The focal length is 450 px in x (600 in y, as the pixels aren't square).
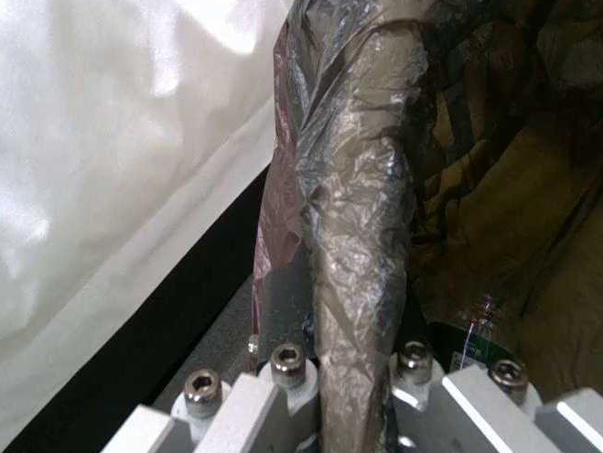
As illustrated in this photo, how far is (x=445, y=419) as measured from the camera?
88 mm

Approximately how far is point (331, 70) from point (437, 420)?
7.1cm

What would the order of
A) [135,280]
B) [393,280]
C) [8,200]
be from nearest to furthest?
[393,280]
[8,200]
[135,280]

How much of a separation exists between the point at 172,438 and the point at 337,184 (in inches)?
2.27

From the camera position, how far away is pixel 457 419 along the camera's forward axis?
84mm

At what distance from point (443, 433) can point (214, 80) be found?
0.662ft

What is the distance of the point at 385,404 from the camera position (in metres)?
0.100

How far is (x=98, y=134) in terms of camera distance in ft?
0.689

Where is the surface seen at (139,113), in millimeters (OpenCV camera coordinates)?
(-81, -42, 224)

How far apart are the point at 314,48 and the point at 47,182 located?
133 mm

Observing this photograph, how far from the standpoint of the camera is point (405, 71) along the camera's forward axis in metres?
0.118

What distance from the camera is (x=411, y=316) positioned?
0.379 feet

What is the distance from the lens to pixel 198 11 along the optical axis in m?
0.241

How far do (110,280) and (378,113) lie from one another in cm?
16.9

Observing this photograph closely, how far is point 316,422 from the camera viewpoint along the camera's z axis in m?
0.102

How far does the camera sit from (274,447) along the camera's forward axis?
0.089 m

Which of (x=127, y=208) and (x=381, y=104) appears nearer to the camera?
(x=381, y=104)

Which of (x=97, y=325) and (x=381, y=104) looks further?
(x=97, y=325)

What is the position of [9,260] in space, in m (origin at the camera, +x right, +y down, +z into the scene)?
(-0.125, 0.011, 0.189)

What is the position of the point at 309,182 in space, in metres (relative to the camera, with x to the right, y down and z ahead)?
(0.002, -0.009, 0.119)

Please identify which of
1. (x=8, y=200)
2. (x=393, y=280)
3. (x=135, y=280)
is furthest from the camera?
(x=135, y=280)

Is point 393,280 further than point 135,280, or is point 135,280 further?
point 135,280

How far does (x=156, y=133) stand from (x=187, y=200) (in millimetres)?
37
